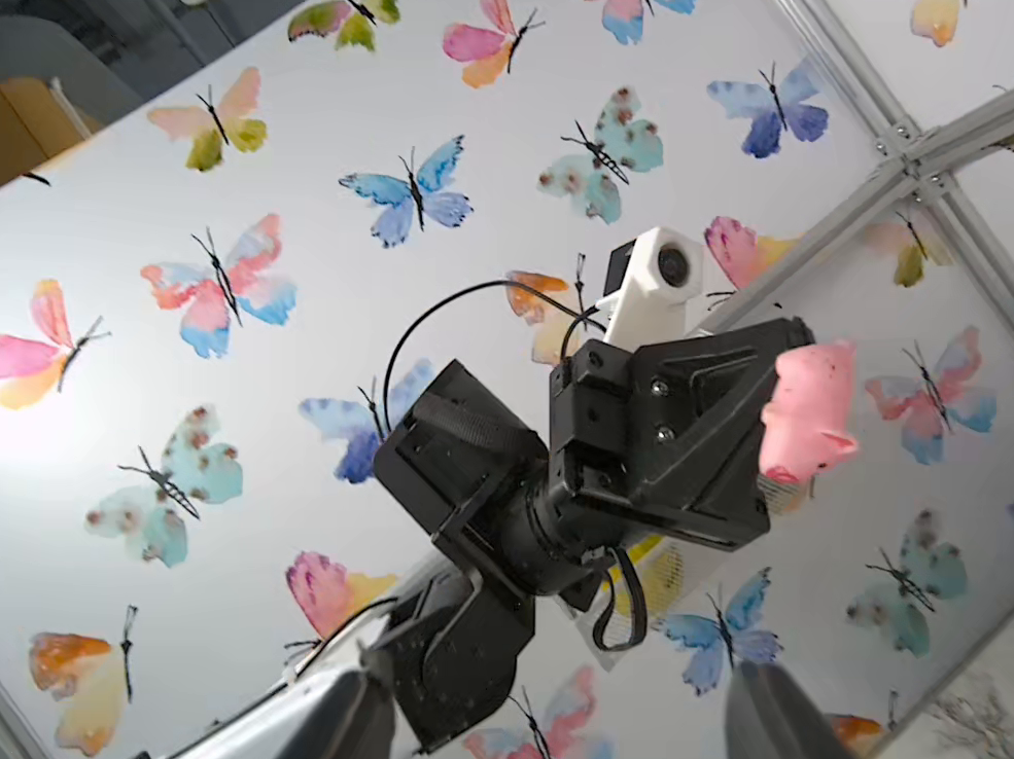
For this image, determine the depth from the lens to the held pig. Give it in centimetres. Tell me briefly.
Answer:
It's roughly 23.1 cm from the lens.
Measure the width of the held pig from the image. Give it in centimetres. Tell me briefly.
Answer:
I'd say 2.7 cm.
